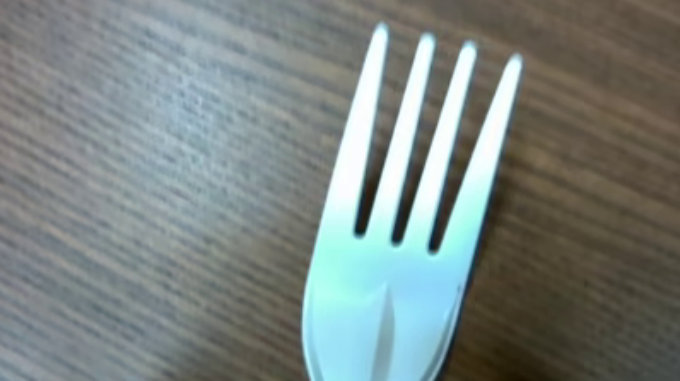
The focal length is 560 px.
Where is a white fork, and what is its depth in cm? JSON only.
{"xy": [383, 287], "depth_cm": 9.8}
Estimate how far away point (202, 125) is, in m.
0.101
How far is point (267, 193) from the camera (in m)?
0.101
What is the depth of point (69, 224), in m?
0.102
